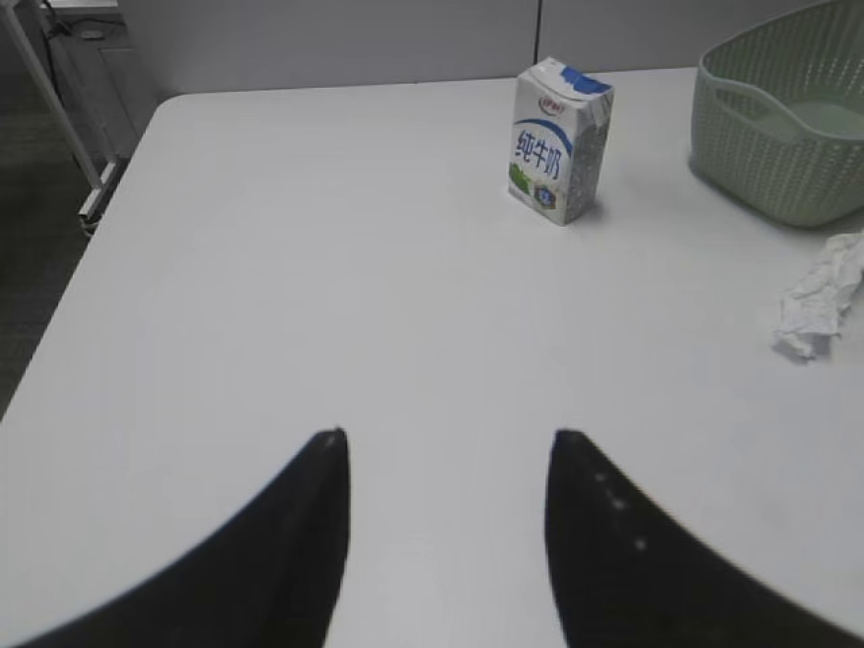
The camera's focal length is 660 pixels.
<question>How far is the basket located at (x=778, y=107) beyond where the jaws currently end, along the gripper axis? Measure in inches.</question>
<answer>Estimated 14.5 in.</answer>
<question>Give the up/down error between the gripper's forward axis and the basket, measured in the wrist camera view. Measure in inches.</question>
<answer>You need 1.5 in up.</answer>
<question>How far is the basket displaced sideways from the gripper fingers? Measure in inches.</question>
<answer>It's 8.9 in to the right.</answer>
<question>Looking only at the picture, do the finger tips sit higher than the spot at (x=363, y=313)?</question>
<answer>No.</answer>
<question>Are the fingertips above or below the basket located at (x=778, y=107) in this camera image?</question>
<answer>The fingertips appear below the basket located at (x=778, y=107) in the camera image.</answer>
